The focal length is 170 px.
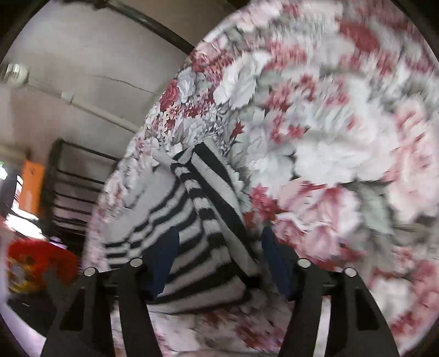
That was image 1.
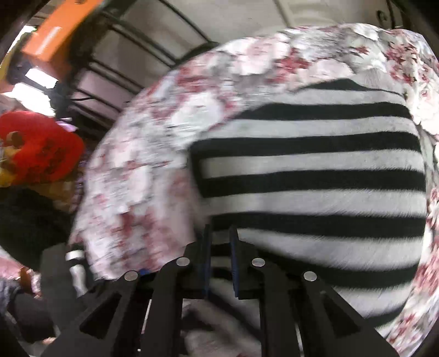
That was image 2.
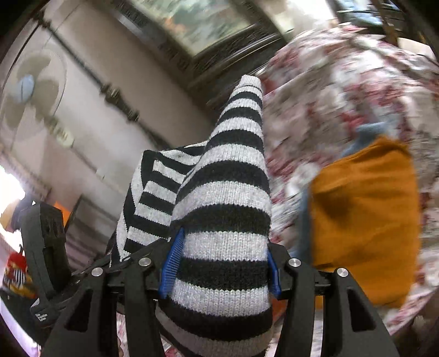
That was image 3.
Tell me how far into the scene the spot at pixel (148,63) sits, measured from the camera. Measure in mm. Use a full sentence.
The estimated depth of the spot at pixel (148,63) from the camera is 680 mm.
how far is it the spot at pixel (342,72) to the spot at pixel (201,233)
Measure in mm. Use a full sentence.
From the spot at pixel (342,72) to the spot at pixel (201,233) it is 401 mm.
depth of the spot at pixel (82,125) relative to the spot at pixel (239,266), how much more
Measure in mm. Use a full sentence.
Along the viewing axis, the spot at pixel (82,125) lies beyond the spot at pixel (239,266) by 613 mm.
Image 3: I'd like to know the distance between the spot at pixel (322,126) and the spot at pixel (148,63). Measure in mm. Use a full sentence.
From the spot at pixel (322,126) to the spot at pixel (148,63) it is 902 mm.
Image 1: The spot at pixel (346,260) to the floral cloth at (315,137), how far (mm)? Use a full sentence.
Measured point to point, the spot at pixel (346,260) and the floral cloth at (315,137) are 103 mm apart.
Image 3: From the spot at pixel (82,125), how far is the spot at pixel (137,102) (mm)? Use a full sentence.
The 3D distance between the spot at pixel (82,125) and the spot at pixel (137,102) comes to 360 mm.
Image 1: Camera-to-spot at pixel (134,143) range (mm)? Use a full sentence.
From the lens, the spot at pixel (134,143) is about 371 mm away.
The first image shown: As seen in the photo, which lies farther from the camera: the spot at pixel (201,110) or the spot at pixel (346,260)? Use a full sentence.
Checking the spot at pixel (201,110) against the spot at pixel (346,260), the farther from the camera turns out to be the spot at pixel (201,110).
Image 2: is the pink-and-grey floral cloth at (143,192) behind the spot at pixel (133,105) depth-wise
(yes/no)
No
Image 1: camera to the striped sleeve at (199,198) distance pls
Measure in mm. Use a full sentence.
The striped sleeve at (199,198) is at a depth of 169 mm.
